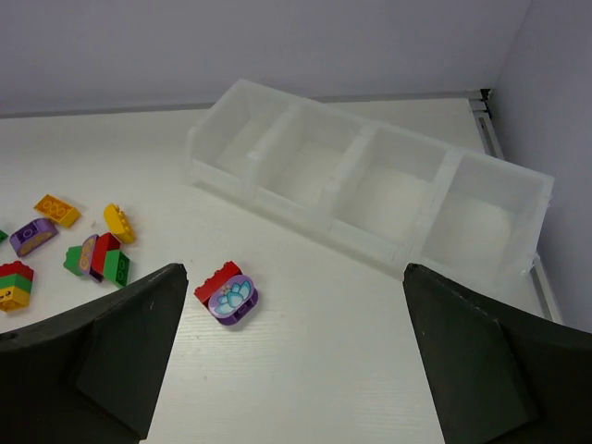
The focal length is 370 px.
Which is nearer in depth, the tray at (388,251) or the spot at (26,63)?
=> The tray at (388,251)
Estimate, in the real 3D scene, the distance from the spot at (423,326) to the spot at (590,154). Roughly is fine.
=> 18 inches
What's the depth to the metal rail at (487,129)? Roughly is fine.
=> 24 inches
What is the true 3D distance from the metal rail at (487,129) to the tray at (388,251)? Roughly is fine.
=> 13 inches
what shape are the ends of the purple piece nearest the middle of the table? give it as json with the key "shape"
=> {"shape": "rounded"}
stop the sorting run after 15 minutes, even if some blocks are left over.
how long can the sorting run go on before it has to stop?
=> it can go on for 15 minutes.
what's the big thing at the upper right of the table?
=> it's a whitish plastic bin split into open compartments.
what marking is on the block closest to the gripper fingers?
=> light blue rounded blobs
